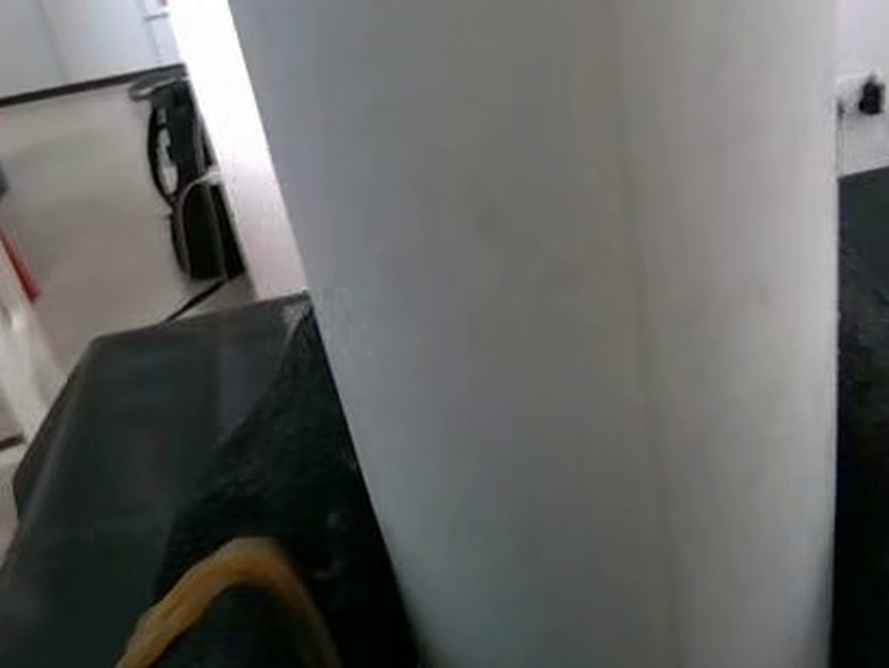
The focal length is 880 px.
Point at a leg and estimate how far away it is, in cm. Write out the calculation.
Pixel: (531, 168)
Edges: (290, 219), (835, 219)
Span in pixels = 835 - 290 = 545 px
Physical span ~ 3.8 cm
Depth = focal length * physical span / span in pixels = 880 * 3.8 / 545 = 6.1 cm
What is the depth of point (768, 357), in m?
0.057
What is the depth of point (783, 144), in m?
0.062
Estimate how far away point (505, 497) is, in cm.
5.5
